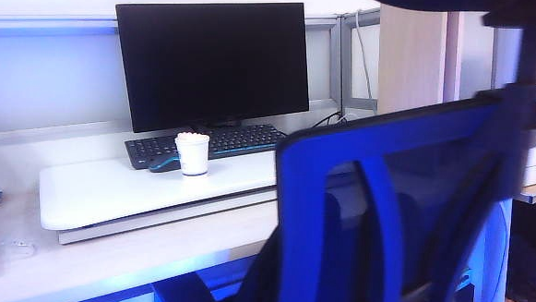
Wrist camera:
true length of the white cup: 0.100 meters.
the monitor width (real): 0.338 meters.
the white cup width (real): 0.067 meters.
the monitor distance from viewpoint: 1.218 meters.
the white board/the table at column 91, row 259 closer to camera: The table.
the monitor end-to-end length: 0.547 meters.
